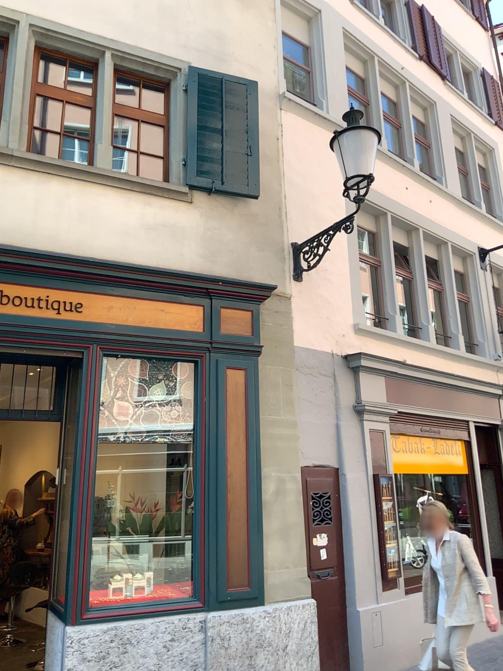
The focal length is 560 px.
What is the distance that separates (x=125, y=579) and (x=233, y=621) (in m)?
0.95

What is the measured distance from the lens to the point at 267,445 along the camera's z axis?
4.98 m

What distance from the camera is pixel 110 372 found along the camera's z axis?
15.6 feet

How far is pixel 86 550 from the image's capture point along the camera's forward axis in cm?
421

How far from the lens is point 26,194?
4.70 metres

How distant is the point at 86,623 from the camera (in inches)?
160

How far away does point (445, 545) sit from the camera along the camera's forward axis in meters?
4.48

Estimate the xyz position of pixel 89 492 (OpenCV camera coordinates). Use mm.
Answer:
(-1267, 1233, 4340)

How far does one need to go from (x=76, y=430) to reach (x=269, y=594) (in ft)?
6.90

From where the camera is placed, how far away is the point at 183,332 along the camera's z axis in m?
4.98

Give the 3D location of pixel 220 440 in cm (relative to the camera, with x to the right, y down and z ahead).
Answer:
(-28, 92, 482)

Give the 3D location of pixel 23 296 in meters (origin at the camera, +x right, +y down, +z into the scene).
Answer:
(-1.82, -0.30, 4.46)

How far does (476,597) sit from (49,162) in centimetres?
500

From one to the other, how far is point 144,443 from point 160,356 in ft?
2.49

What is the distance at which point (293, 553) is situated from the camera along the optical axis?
4.90m

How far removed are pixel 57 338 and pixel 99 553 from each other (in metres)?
1.79

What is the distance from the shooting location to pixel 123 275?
478 centimetres
